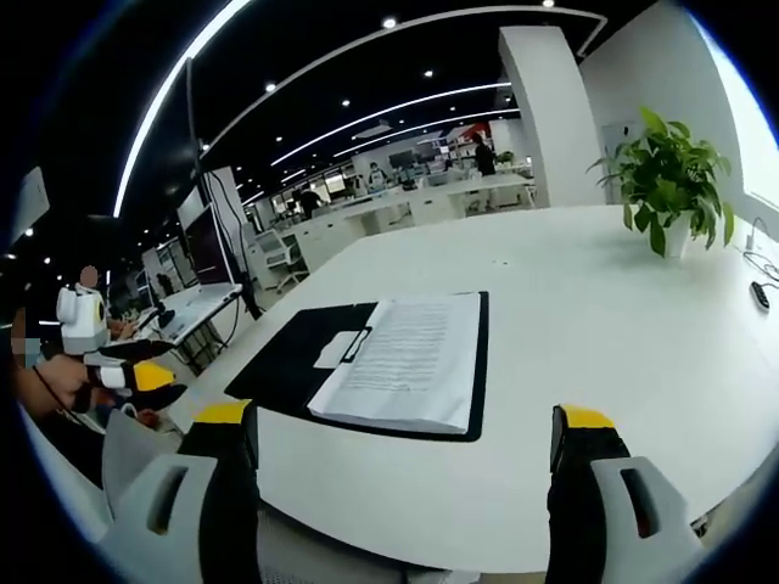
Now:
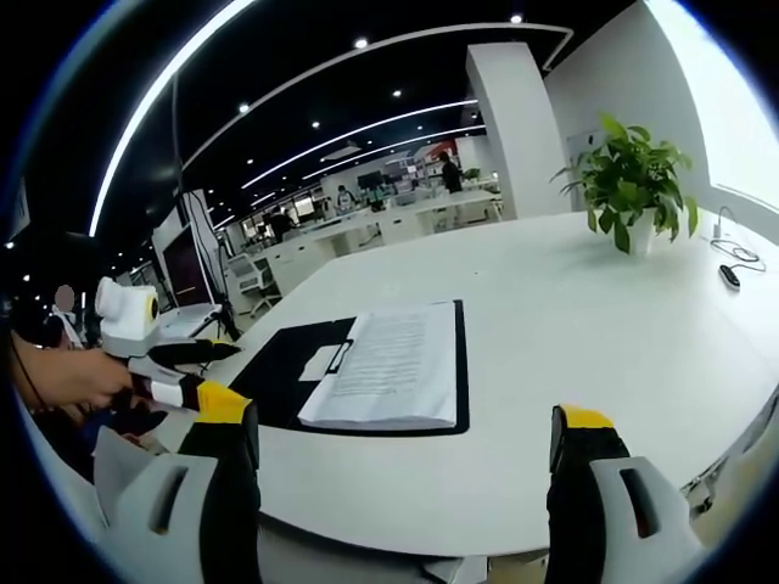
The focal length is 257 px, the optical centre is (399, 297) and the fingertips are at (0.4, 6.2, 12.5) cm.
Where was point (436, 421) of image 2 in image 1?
[447, 427]
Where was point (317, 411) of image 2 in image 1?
[327, 403]
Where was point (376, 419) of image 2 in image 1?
[387, 417]
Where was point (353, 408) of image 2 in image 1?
[364, 403]
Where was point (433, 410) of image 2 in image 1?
[445, 414]
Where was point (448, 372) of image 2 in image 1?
[466, 373]
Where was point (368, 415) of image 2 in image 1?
[379, 413]
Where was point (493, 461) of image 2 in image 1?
[501, 475]
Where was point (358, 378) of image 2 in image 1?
[372, 372]
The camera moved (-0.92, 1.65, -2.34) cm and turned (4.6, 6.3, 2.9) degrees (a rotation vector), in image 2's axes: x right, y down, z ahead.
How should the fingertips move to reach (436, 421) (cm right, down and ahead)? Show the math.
In image 1: (447, 427)
Lens distortion: small
Without the rotation = (447, 427) rotated by (-4.6, -6.3, -2.9) degrees = (427, 450)
Shift in y = 450 − 421 = 29 px
Pixels from centre = 450 − 297 = 153 px
Depth = (focal length × move down − pixels from centre × move ahead) ÷ shift = (257 × 1.65 − 153 × (-2.34)) ÷ 29 = (424.05 − (-358.02)) ÷ 29 = 782.07 ÷ 29 = 27.0 cm
Right of the camera ≈ 4.2 cm
Down from the camera ≈ 14.3 cm
From the fingertips = (right, down, depth) − fingertips = (4.2, 14.3, 27.0) − (0.4, 6.2, 12.5) = (3.8, 8.1, 14.5) cm
Is that point where the fingertips would close? no
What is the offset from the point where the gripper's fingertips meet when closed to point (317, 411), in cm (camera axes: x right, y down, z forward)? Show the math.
In image 1: (327, 403)
Lens distortion: too large to triangulate
Depth ≈ 32.3 cm
Right of the camera ≈ -11.6 cm
Down from the camera ≈ 16.1 cm
From the fingertips = (right, down, depth) − fingertips = (-11.6, 16.1, 32.3) − (0.4, 6.2, 12.5) = (-12.0, 9.9, 19.8) cm
Is that point where the fingertips would close? no
